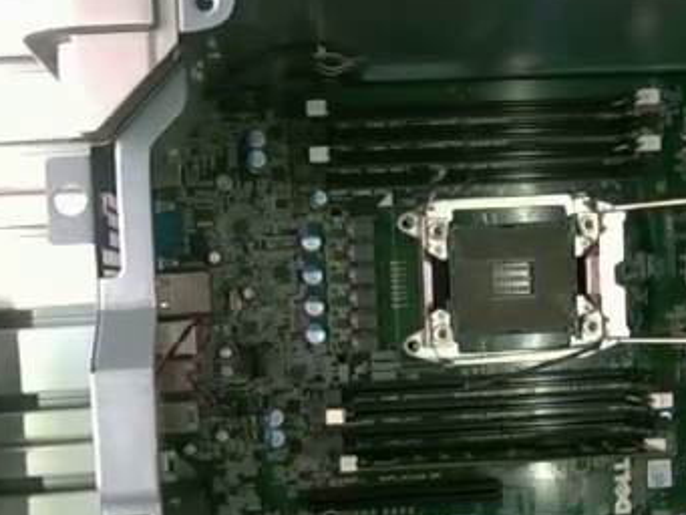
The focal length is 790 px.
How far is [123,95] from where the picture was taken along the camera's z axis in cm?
20.6

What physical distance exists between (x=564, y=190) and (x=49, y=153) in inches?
9.35

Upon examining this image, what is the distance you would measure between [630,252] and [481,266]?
0.07m

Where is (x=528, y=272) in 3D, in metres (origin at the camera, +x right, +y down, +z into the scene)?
(0.083, 0.007, 0.368)

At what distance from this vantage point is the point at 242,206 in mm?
355

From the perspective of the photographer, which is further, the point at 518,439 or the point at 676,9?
the point at 518,439

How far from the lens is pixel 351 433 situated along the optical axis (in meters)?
0.35

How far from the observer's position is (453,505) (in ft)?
1.18

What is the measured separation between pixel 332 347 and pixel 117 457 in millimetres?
167

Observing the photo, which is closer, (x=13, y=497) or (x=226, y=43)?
(x=226, y=43)

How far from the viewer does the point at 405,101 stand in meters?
0.36

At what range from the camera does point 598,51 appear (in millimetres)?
338

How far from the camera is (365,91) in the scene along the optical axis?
360 mm

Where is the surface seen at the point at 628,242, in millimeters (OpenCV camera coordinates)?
(129, -6, 372)

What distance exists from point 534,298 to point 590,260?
3.0 centimetres

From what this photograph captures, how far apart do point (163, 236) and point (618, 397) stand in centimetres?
21.9

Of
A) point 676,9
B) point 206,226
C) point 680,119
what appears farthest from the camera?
point 680,119

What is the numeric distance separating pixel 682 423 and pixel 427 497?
4.93 inches

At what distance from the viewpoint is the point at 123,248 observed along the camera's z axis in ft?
0.71

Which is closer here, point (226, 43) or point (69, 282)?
point (226, 43)

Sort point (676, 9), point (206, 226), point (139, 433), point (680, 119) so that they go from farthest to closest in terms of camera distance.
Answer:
point (680, 119)
point (206, 226)
point (676, 9)
point (139, 433)

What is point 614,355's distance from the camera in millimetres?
373

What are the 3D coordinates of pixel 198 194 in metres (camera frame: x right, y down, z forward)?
(-0.065, -0.028, 0.352)
